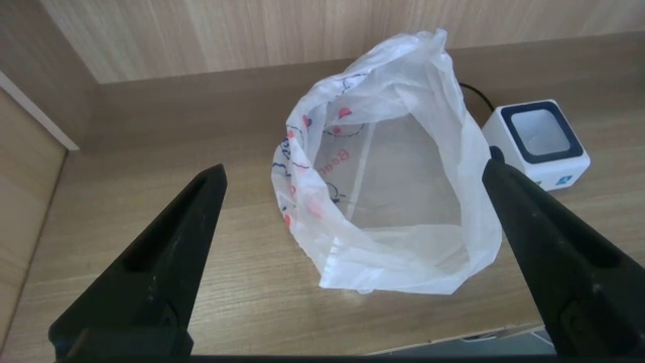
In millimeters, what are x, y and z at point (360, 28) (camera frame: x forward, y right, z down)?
(526, 60, -255)

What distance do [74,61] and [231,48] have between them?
22.4 centimetres

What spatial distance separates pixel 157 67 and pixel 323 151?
0.306 metres

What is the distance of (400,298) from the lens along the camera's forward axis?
0.370m

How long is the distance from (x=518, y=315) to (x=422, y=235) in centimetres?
13.4

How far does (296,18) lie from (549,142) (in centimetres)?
39.0

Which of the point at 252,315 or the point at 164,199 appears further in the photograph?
the point at 164,199

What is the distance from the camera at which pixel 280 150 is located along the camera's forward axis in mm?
439

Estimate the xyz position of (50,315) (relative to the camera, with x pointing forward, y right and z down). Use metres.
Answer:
(0.348, -0.289, 0.135)

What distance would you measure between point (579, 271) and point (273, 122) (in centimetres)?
45.4

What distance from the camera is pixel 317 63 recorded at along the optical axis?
0.566 m

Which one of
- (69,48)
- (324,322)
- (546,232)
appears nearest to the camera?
(546,232)

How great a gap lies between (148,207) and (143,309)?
391 mm

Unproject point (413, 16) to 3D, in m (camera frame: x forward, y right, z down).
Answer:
(0.523, 0.145, -0.273)

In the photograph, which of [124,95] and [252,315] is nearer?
[252,315]

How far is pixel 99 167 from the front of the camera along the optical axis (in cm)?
44.7

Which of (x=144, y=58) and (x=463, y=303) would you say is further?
(x=144, y=58)

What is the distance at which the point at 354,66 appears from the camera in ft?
1.411

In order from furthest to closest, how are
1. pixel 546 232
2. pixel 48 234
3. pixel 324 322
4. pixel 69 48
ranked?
pixel 69 48
pixel 48 234
pixel 324 322
pixel 546 232

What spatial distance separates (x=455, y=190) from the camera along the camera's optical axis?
0.422m

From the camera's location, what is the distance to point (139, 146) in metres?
0.466

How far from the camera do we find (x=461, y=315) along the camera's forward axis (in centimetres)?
36.4

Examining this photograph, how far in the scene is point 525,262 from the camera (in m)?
0.098
